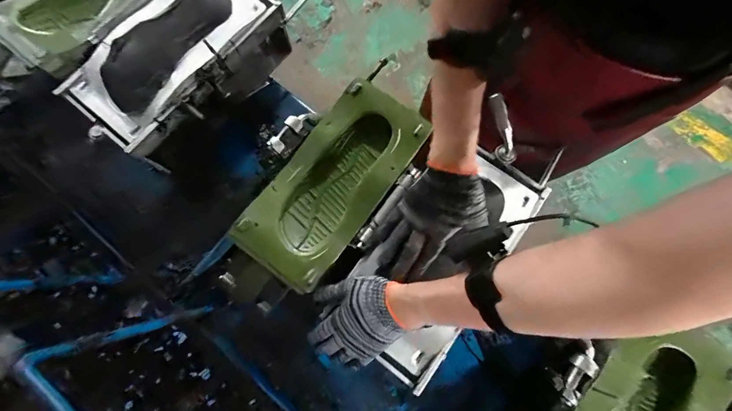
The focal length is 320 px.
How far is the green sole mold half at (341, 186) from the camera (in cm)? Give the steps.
Opposite edges: (396, 101), (265, 268)
True span ≈ 36.0 cm
Span in the image = √((396 − 265)² + (268 − 101)²) = 212 px
Distance = focal length × true span / span in the image = 320 × 36.0 / 212 = 54.3 cm
